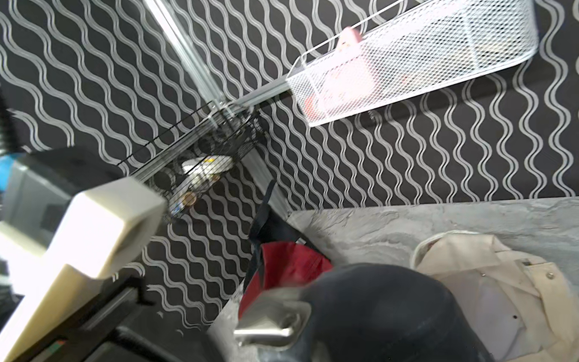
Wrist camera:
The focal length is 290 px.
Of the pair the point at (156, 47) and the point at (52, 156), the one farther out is the point at (156, 47).
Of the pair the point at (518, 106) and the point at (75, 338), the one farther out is the point at (518, 106).
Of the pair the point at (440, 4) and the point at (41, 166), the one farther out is the point at (440, 4).
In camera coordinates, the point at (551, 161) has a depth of 20.2in.
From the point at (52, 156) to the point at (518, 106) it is 25.8in.
